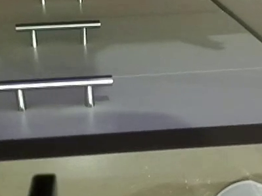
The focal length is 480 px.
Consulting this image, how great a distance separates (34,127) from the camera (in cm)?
47.4

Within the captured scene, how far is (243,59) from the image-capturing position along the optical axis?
0.657 metres

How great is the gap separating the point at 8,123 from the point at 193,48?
32.3cm

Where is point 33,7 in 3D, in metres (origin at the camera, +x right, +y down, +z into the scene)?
(-0.196, -0.180, 0.979)

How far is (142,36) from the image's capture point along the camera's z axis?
2.518 feet

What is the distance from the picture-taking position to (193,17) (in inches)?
34.03

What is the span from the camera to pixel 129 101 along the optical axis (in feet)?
1.749

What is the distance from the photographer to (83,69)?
631mm

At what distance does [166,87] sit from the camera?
56.7 centimetres

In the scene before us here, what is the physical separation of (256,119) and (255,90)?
0.265 ft

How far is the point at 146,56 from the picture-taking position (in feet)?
2.203

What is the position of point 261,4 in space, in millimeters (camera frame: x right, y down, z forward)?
(244, -174, 949)

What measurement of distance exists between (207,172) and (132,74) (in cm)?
20.9

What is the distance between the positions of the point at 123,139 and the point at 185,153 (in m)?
0.059

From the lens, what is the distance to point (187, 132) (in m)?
0.457

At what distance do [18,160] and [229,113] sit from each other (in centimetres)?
21.5

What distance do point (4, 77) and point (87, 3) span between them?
1.430ft

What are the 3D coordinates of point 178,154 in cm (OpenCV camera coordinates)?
(4.2, 5.1, 43.1)
